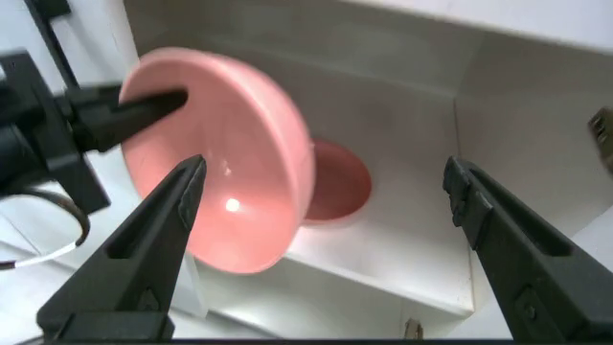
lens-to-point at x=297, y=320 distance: 58.1 cm
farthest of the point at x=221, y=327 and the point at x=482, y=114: the point at x=221, y=327
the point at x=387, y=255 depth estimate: 37.3 cm
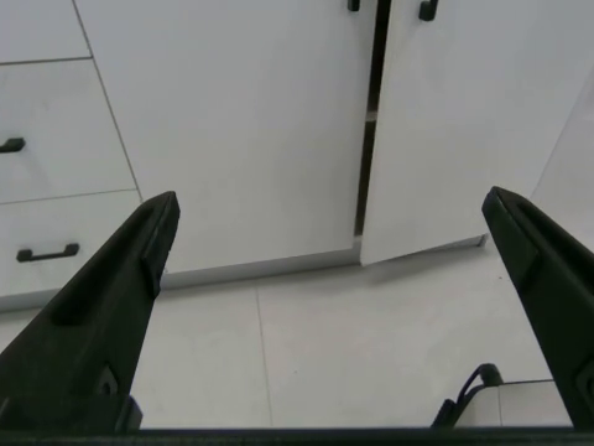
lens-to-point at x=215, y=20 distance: 53.8 cm
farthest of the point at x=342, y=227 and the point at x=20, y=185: the point at x=342, y=227
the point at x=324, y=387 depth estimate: 74.6 cm
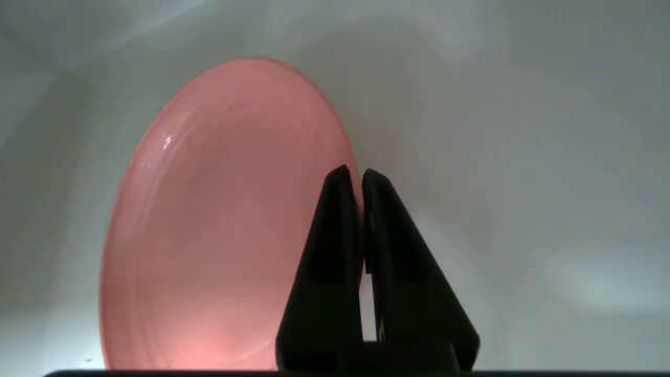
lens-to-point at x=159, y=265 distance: 17.4 cm
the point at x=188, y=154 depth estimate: 17.4 cm
